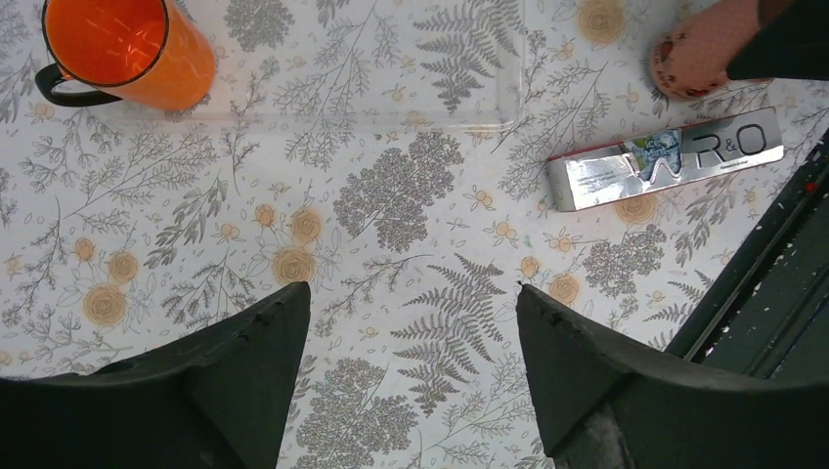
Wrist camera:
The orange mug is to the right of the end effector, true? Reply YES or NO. NO
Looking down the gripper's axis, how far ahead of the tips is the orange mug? The orange mug: 28 cm.
